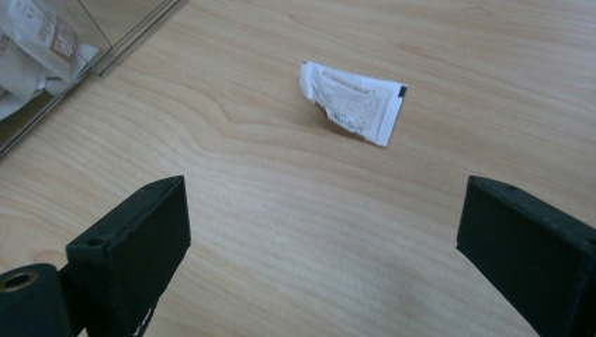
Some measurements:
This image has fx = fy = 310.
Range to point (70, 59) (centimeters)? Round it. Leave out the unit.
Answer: 21
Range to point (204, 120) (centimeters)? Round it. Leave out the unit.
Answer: 20
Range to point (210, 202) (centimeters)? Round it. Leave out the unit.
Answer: 17
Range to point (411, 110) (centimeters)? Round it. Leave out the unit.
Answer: 18
